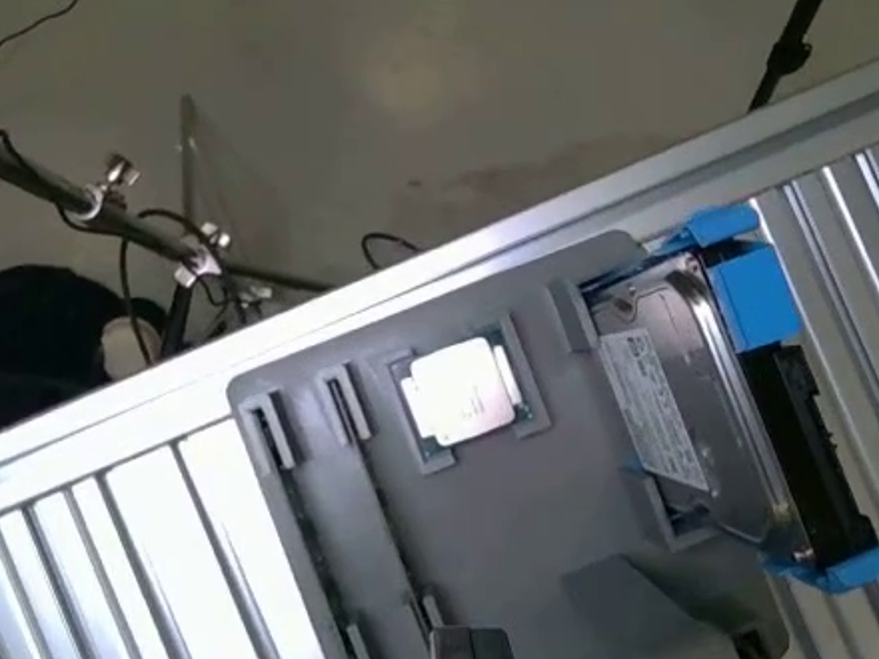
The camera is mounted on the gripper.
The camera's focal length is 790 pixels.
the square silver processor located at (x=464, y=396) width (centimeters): 5.0
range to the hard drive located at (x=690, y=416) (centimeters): 26.6
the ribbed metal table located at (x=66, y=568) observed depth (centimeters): 37.6
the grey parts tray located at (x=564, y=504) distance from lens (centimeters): 36.9
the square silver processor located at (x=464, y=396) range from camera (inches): 14.1
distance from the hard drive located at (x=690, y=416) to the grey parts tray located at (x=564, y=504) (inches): 4.6
